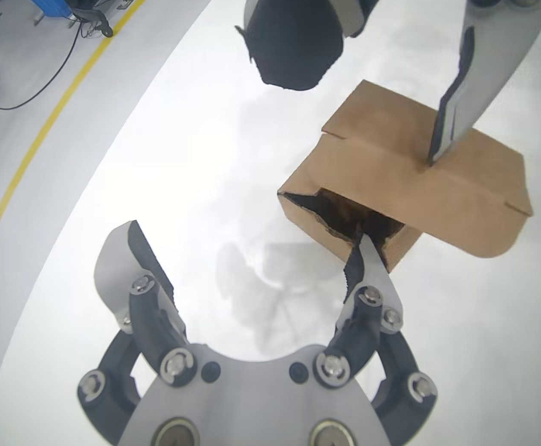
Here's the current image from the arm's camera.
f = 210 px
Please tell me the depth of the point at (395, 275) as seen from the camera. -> about 199 mm
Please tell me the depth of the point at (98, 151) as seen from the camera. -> about 1063 mm
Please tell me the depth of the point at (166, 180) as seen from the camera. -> about 241 mm
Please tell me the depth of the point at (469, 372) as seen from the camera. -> about 175 mm
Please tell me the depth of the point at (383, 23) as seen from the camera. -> about 261 mm
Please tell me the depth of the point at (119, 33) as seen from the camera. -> about 1261 mm
